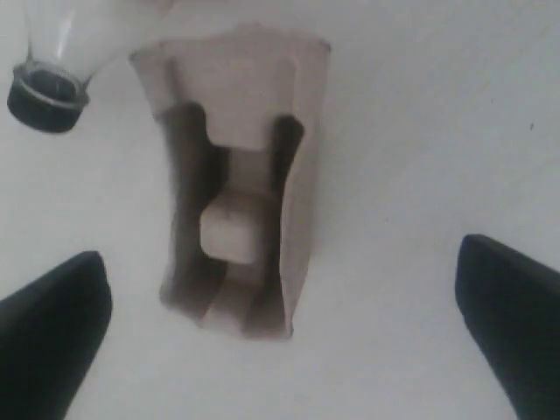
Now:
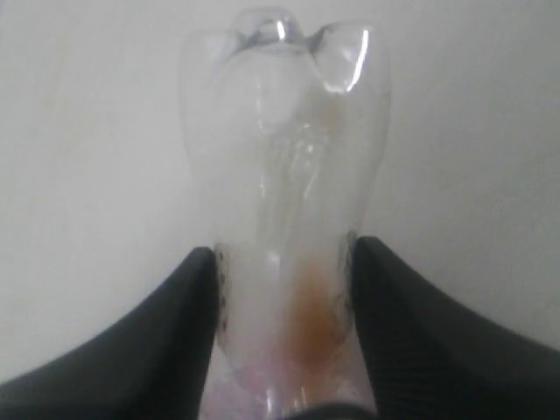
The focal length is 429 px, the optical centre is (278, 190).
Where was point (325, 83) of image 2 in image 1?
out of view
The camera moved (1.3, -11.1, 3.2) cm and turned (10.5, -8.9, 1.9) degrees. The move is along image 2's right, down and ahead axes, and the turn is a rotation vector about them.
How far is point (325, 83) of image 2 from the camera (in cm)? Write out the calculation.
In image 1: out of view, so can't triangulate
Depth by eye ~ 16.3 cm
